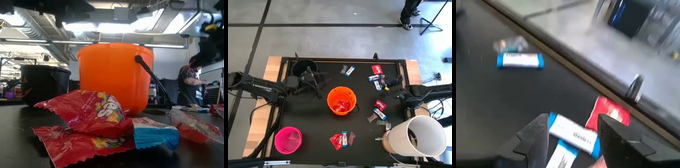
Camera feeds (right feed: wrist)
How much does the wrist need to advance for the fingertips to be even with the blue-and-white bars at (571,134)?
13.3 cm.
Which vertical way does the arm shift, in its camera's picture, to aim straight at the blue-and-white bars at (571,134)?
Down.
